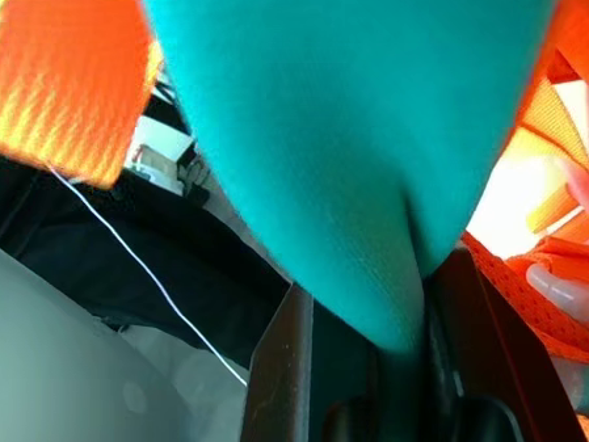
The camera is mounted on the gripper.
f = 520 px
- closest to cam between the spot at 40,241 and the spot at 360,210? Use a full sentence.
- In this photo, of the spot at 40,241 and the spot at 360,210, the one closer to the camera is the spot at 360,210.
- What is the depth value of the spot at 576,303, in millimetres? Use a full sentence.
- The estimated depth of the spot at 576,303 from the camera is 119 mm.
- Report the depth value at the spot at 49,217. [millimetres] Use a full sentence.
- The camera sees the spot at 49,217 at a depth of 809 mm.
